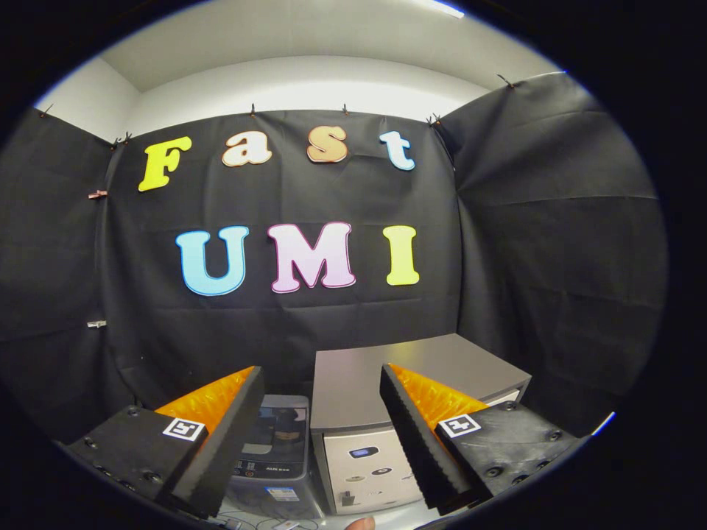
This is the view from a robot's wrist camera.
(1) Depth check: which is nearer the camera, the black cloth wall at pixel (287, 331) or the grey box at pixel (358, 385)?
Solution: grey box
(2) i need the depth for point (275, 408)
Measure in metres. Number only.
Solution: 0.539
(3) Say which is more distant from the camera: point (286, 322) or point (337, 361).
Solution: point (286, 322)
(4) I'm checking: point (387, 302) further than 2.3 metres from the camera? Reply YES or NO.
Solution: NO
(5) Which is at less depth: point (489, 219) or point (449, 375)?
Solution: point (449, 375)
